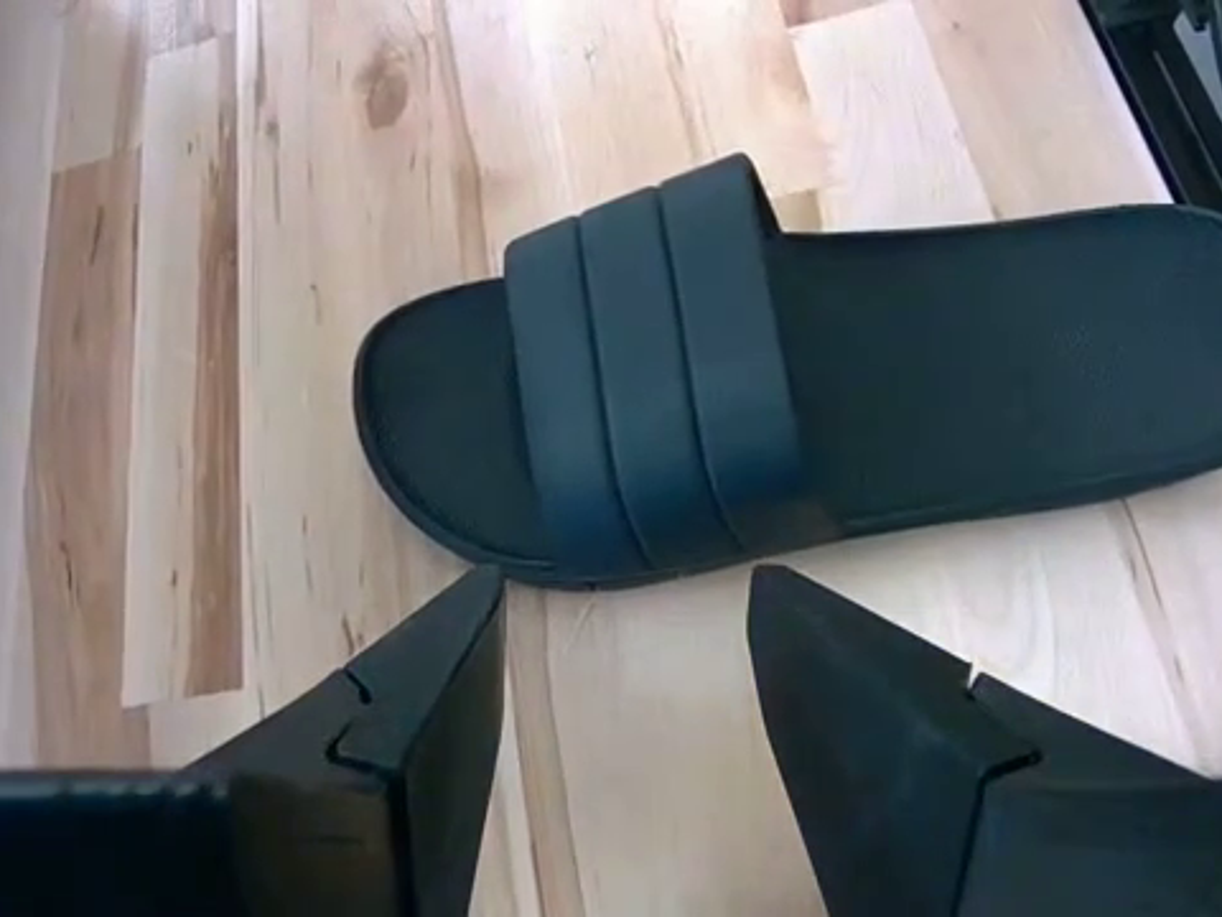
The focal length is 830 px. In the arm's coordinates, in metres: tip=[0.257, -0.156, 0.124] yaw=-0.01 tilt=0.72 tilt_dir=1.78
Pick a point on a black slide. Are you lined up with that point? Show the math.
Black slide: at (724, 390)
Going straight down, the gripper lands at: (699, 695)
Offset right in the picture ≈ 0.013 m
Offset up in the picture ≈ 0.067 m
Picture right, in the arm's axes = (cos(yaw), sin(yaw)) = (cos(-0.01), sin(-0.01)) = (1.000, -0.010)
Picture up, in the arm's axes = (-sin(yaw), cos(yaw)) = (0.010, 1.000)
Move = offset right * picture right + offset up * picture up = 0.013 * (1.000, -0.010) + 0.067 * (0.010, 1.000) = (0.014, 0.067) m
Target = tip + move = (0.257, -0.156) + (0.014, 0.067) = (0.271, -0.089) m
Distance to move = sqrt(0.014^2 + 0.067^2) = 0.068 m
Lined up (within 0.02 m)? 0.068 >= 0.02, so no
